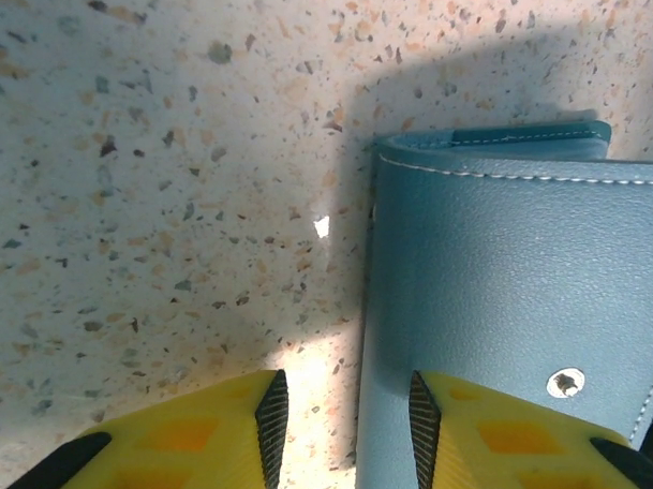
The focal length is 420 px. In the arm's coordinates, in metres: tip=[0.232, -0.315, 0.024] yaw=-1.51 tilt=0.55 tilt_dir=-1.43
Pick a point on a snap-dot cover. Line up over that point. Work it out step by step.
Snap-dot cover: at (515, 293)
Going straight down, the gripper lands at: (320, 357)
Offset right in the picture: about 0.031 m
Offset up in the picture: about 0.024 m
Picture right, in the arm's axes = (cos(yaw), sin(yaw)) = (cos(-1.51), sin(-1.51)) = (0.061, -0.998)
Picture up, in the arm's axes = (-sin(yaw), cos(yaw)) = (0.998, 0.061)
Move = offset right * picture right + offset up * picture up = 0.031 * (0.061, -0.998) + 0.024 * (0.998, 0.061) = (0.026, -0.029) m
New position = tip + move = (0.232, -0.315) + (0.026, -0.029) = (0.258, -0.344) m
Distance to move = sqrt(0.026^2 + (-0.029)^2) = 0.039 m
Lined up before moving (within 0.02 m)? 0.039 >= 0.02, so no
